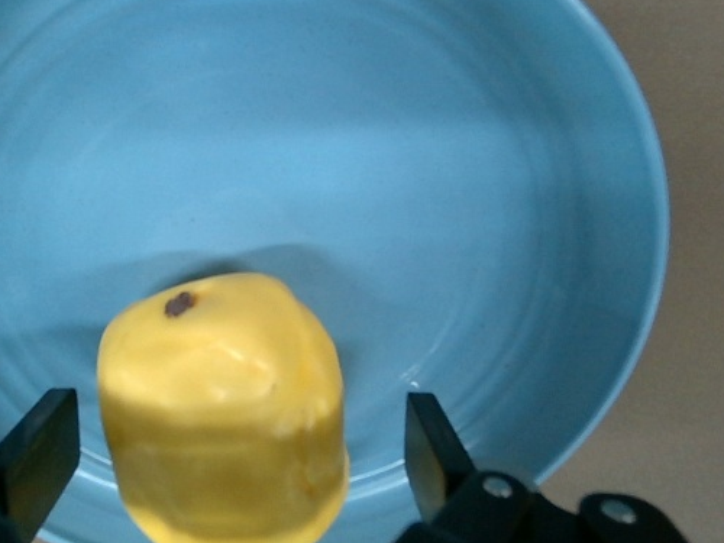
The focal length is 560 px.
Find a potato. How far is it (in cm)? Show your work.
Pixel: (223, 409)
Endpoints: (103, 422), (343, 404)
Span in pixels = sqrt((343 - 103)^2 + (422 - 404)^2) = 241 px
Real span: about 5.5 cm
Depth = focal length * real span / span in pixels = 560 * 5.5 / 241 = 12.8 cm
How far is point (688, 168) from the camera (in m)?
0.150
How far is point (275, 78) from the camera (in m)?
0.132
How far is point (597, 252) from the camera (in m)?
0.144
